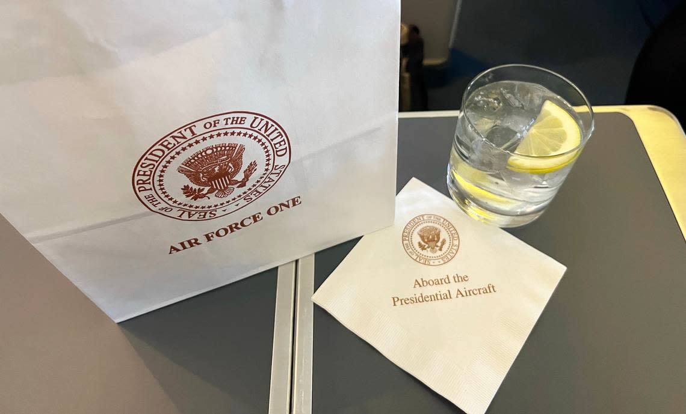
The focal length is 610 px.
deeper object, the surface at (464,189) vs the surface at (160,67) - the surface at (464,189)
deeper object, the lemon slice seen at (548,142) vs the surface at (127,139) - the lemon slice seen at (548,142)
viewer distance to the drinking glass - 37.7 centimetres
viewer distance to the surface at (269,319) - 36.6 centimetres
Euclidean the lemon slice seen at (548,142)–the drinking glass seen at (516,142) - 1.9 centimetres
